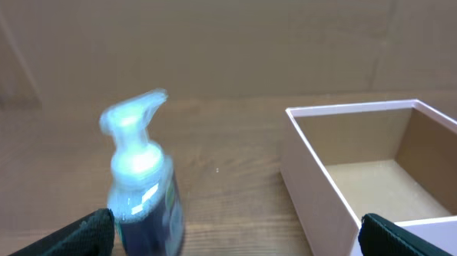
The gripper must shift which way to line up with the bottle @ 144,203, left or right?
Left.

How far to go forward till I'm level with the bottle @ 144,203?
8.1 centimetres.

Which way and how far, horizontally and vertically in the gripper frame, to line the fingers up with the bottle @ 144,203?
7.5 centimetres left, then 6.3 centimetres down.

